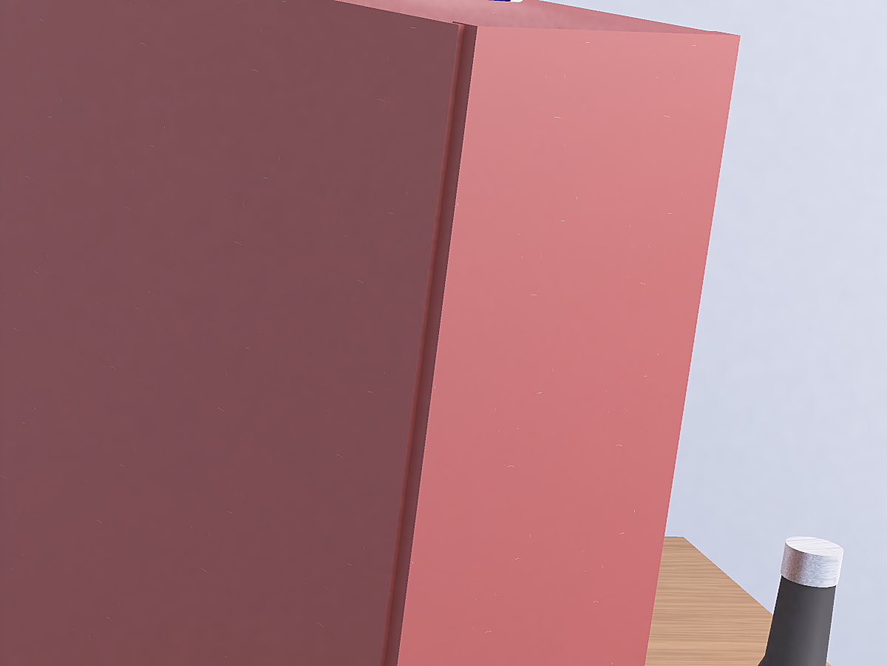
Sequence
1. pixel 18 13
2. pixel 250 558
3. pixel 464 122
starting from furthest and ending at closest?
1. pixel 18 13
2. pixel 250 558
3. pixel 464 122

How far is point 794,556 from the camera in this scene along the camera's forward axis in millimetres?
1112

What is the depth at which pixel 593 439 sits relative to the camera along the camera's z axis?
94.8 cm

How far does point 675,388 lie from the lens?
38.78 inches

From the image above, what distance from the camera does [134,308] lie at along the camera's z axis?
97.3 centimetres

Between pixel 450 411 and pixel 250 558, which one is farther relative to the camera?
pixel 250 558

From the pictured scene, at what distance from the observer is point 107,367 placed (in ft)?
3.25

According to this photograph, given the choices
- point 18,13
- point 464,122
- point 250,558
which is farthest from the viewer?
point 18,13

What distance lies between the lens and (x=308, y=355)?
0.90 metres

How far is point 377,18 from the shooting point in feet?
2.81

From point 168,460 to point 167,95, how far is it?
16.1 cm

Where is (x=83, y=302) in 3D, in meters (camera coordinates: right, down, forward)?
(-0.165, -0.014, 0.997)

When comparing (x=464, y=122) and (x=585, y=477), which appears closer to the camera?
(x=464, y=122)

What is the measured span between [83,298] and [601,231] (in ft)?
0.81

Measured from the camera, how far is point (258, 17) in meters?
0.90

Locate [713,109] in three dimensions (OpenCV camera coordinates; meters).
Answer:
(0.119, -0.098, 0.955)

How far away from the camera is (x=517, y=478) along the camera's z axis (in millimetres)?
913

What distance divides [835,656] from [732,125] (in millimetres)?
961

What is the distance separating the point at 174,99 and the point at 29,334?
0.15 metres

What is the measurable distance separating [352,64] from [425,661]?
24.7cm

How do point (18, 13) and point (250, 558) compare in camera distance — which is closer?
point (250, 558)

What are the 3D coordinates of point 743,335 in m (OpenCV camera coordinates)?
(0.537, 0.005, 3.887)

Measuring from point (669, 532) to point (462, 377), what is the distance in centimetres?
319.4
